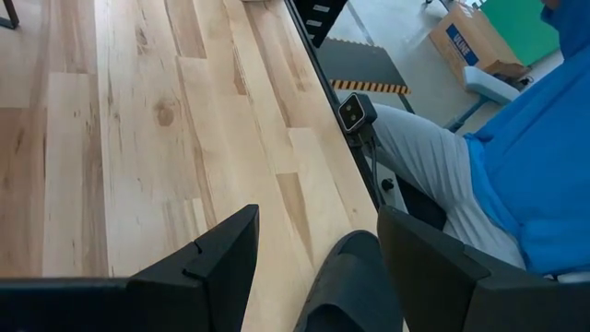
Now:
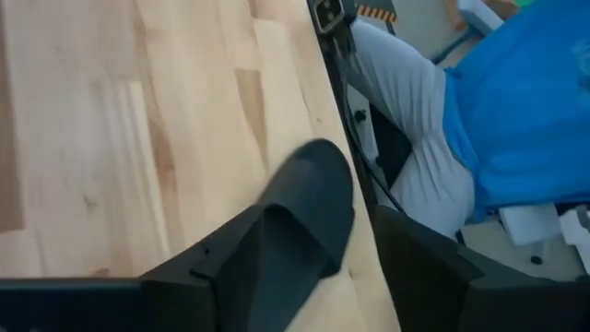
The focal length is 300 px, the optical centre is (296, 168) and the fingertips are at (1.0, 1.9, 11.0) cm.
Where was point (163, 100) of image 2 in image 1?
[219, 210]
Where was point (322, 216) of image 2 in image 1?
[371, 313]
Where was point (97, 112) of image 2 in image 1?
[168, 227]
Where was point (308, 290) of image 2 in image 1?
out of view
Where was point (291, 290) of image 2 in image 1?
out of view
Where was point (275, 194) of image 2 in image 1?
[324, 293]
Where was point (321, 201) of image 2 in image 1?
[368, 297]
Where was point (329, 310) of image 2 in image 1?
out of view
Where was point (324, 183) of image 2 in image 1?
[369, 277]
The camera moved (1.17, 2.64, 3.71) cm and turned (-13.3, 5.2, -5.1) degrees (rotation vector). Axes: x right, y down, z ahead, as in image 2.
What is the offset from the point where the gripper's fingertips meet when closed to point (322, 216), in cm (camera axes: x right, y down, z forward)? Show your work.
Same point in image 1: (371, 313)
Lens distortion: small, but the point shifts too little to triangulate reliably
Depth ~ 27.9 cm
Right of the camera = (x - centre x) * depth / focal length = (322 - 296) * 27.9 / 300 = 2.4 cm
Down from the camera = (y - centre y) * depth / focal length = (216 - 168) * 27.9 / 300 = 4.5 cm
Offset = (right, down, depth) - fingertips = (2.4, 4.5, 27.9) - (1.0, 1.9, 11.0) = (1.4, 2.6, 16.9) cm
If I closed now, would that point be between the fingertips? no
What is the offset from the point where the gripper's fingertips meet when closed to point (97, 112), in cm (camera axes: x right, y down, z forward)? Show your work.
Same point in image 1: (168, 227)
Lens distortion: small
With the camera's turn undone = (168, 227) rotated by (13.3, -5.2, 5.1) degrees = (135, 145)
Shift in x = 135 - 97 = 38 px
Pixels from centre = 135 - 296 = -161 px
Depth = (focal length * move right - pixels from centre * move ahead) / shift = (300 * 1.17 - (-161) * 3.71) / 38 = (351 - (-597.31)) / 38 = 948.31 / 38 = 25.0 cm
Right of the camera ~ -16.9 cm
Down from the camera ~ -4.7 cm
Offset = (right, down, depth) - fingertips = (-16.9, -4.7, 25.0) - (1.0, 1.9, 11.0) = (-17.9, -6.6, 14.0) cm
If I closed now, would that point be between the fingertips? no
